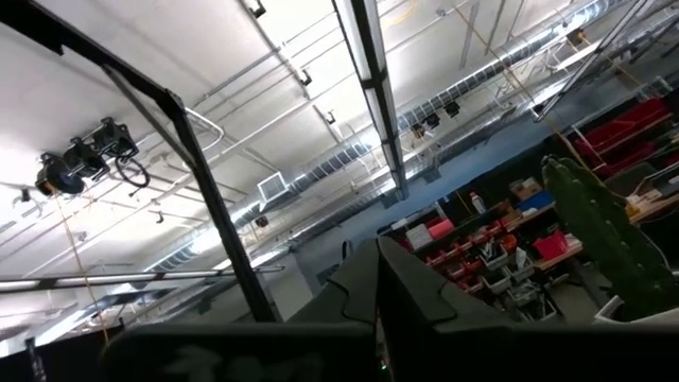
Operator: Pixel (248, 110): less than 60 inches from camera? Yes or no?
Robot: No
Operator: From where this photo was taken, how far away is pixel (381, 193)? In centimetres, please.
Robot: 488.3 centimetres from the camera.
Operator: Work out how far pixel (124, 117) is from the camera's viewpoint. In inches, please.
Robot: I'd say 100.4 inches.
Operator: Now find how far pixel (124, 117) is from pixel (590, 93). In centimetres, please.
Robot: About 521.2 centimetres, straight-line.
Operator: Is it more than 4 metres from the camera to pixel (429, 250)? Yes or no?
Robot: No
